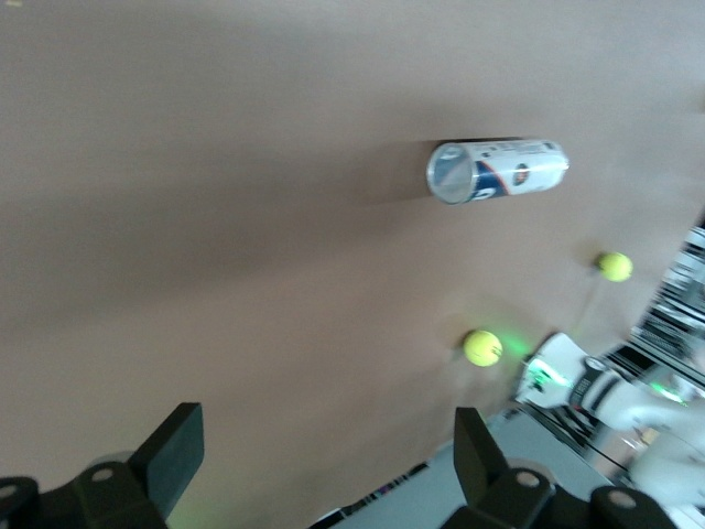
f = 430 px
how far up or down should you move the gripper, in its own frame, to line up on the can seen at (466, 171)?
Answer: 14.9 cm up
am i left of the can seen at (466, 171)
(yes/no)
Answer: yes
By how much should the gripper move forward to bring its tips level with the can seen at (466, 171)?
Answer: about 36.2 cm
